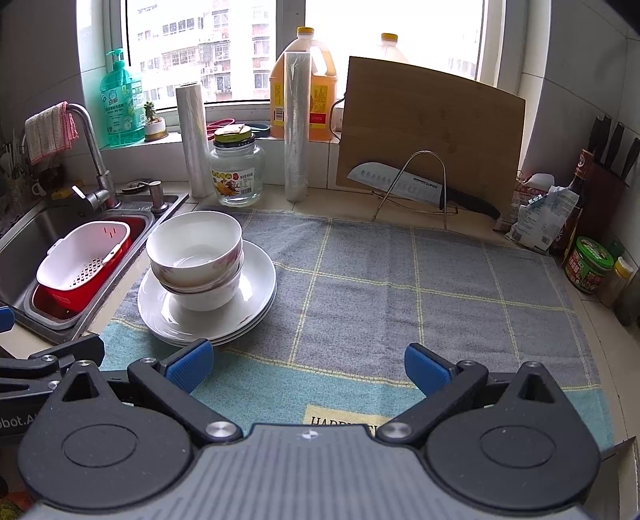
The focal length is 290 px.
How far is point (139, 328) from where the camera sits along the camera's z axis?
35.1 cm

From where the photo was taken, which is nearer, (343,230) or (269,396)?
(269,396)

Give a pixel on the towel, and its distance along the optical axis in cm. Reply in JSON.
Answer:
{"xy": [400, 288], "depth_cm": 42.0}

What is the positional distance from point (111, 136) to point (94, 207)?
0.259 meters

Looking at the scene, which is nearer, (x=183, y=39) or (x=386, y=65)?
(x=386, y=65)

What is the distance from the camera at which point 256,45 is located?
567mm

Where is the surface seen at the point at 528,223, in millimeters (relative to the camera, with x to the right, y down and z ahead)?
(449, -105, 484)

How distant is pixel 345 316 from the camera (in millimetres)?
382

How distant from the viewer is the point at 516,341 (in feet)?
1.132

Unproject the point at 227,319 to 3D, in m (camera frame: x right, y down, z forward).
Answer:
(-0.098, 0.053, 0.342)

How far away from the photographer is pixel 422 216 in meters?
0.568

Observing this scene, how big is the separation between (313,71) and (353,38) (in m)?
0.154

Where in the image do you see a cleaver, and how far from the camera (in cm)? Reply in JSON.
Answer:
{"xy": [400, 182], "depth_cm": 50.6}

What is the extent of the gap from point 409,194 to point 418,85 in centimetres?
21.0

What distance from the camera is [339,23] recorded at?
1.597 ft

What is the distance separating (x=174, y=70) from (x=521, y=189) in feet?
3.014

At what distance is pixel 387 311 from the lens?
1.276 feet

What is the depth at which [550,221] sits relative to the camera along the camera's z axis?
454 millimetres

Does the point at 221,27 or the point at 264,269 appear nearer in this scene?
the point at 264,269
